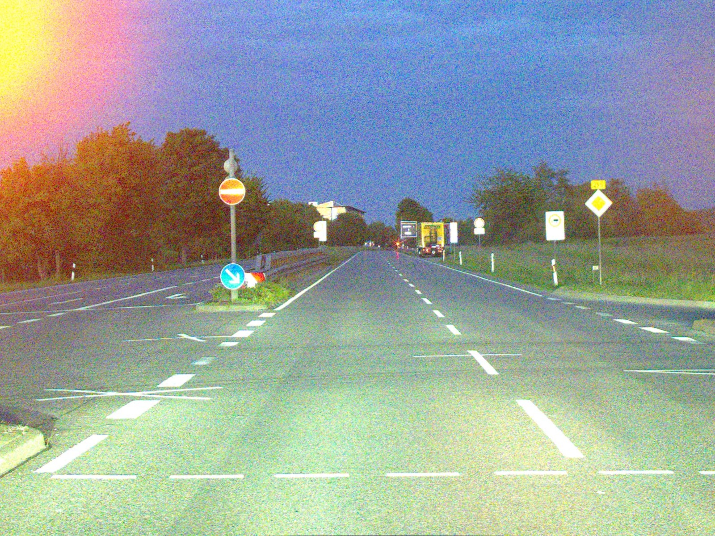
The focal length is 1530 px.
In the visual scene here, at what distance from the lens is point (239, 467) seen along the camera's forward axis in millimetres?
10433

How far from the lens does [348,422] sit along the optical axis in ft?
42.8

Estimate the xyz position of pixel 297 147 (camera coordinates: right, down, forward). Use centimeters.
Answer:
(-137, -275, 3510)

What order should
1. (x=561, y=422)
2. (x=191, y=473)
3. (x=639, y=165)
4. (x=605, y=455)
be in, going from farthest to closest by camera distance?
(x=639, y=165) → (x=561, y=422) → (x=605, y=455) → (x=191, y=473)

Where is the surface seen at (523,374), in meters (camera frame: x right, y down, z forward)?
(1.94, 1.24, 17.95)

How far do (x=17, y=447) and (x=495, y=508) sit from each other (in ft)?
11.6

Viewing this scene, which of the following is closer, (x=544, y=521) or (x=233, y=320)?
(x=544, y=521)

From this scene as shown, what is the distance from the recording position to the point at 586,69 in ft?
149

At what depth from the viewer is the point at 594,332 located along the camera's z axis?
86.1ft

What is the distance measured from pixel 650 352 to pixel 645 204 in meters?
24.7

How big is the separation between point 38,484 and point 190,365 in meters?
9.59

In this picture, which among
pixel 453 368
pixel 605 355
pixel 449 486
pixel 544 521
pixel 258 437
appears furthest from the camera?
pixel 605 355

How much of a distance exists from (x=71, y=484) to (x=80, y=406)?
4864mm

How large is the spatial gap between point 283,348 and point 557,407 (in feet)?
29.2

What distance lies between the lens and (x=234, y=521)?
846cm

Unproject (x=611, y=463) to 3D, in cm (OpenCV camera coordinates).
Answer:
(178, 135, 1067)

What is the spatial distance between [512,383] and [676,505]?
7798mm

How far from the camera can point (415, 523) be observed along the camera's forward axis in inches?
329

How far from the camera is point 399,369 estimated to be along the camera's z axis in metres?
18.6

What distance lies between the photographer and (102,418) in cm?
1339

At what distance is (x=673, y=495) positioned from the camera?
9.24 metres

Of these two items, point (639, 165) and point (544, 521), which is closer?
point (544, 521)
